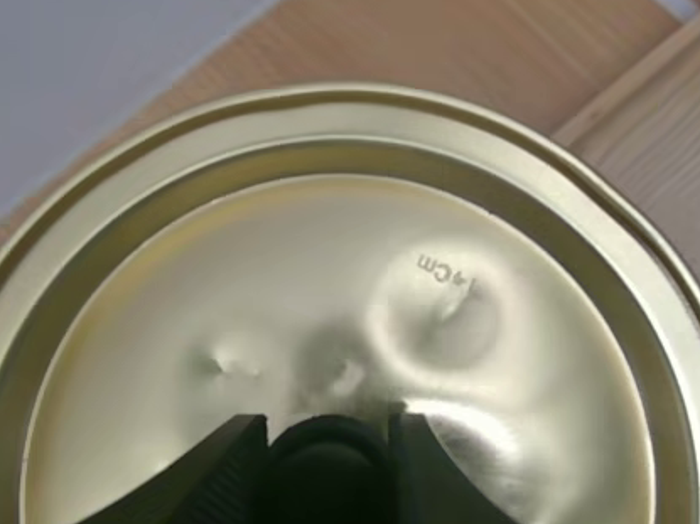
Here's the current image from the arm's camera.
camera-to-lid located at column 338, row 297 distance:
148 millimetres.
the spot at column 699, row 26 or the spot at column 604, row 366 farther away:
The spot at column 699, row 26.
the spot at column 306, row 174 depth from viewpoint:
149 millimetres.
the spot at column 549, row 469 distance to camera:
137 millimetres.
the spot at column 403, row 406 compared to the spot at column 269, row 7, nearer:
The spot at column 403, row 406.
